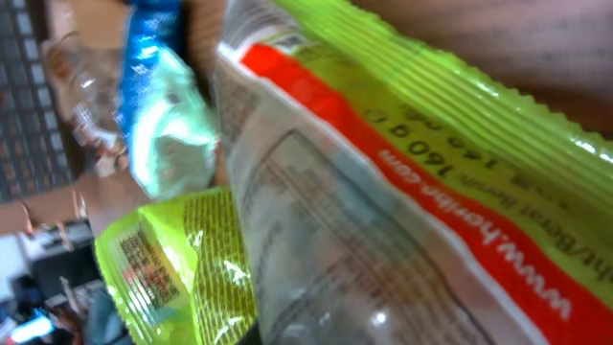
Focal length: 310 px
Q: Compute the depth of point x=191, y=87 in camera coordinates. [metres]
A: Roughly 0.20 m from the viewpoint.
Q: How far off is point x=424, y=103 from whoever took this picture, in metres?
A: Roughly 0.11 m from the viewpoint.
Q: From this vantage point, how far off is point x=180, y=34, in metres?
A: The depth is 0.22 m.
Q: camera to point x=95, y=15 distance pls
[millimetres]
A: The camera is 259 mm from point x=95, y=15.
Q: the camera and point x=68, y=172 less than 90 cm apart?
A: Yes
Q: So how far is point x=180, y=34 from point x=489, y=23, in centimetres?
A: Just about 20 cm.
